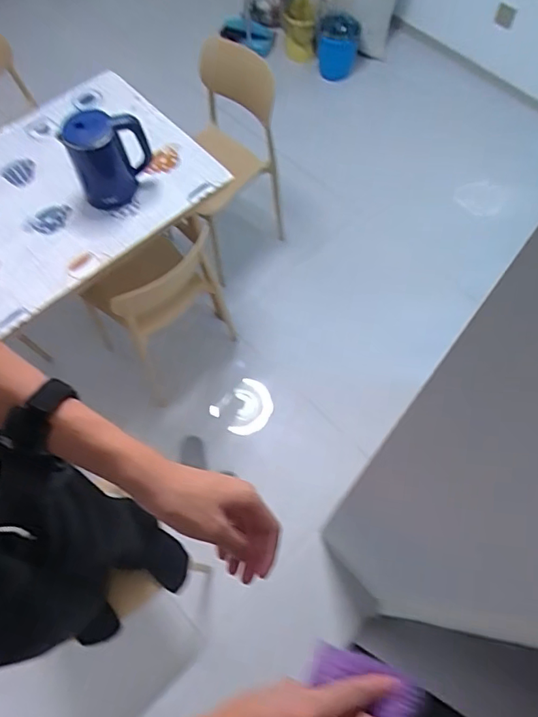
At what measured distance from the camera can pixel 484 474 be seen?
62.1cm

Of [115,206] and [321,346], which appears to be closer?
[115,206]

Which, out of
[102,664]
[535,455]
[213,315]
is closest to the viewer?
[535,455]

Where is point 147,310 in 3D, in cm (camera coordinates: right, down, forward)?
(-34.4, -13.6, 145.7)

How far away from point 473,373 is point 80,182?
46.19 inches

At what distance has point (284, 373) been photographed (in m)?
2.08

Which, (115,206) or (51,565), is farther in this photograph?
(115,206)

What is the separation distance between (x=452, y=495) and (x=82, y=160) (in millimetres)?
1183

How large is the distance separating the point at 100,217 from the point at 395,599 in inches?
44.88

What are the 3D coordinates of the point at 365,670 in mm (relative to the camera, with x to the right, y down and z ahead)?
(76, 247, 409)

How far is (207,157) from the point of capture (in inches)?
56.12

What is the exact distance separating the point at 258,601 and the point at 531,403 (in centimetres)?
133.5

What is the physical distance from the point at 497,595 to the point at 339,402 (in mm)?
1406

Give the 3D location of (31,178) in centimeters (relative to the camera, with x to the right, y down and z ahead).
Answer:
(-65.7, -49.8, 142.7)

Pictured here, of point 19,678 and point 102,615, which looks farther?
point 19,678

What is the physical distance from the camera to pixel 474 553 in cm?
65.2

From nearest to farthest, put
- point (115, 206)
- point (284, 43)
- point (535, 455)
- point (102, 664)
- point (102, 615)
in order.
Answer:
point (535, 455) → point (102, 615) → point (115, 206) → point (102, 664) → point (284, 43)

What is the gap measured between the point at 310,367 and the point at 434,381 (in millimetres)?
1461

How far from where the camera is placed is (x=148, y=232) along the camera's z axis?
134.0 centimetres

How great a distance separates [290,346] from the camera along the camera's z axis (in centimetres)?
209.1

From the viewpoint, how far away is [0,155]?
4.806ft

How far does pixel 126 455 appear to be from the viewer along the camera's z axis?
1.335 feet

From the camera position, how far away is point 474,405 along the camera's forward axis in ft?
1.96
